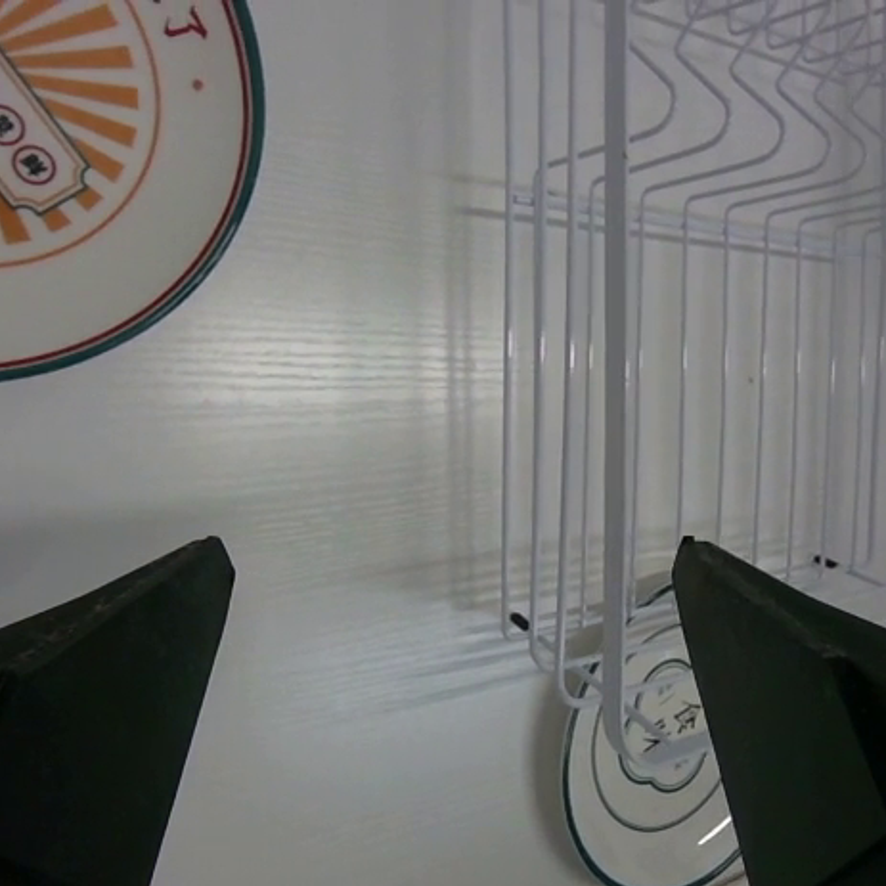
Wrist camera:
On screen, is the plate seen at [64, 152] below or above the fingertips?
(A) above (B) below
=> (A)
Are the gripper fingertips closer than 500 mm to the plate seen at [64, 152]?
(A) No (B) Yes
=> (B)
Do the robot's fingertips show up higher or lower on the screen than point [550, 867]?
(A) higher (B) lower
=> (A)
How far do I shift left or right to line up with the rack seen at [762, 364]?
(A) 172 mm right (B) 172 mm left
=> (A)
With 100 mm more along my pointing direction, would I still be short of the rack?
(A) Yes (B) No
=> (A)
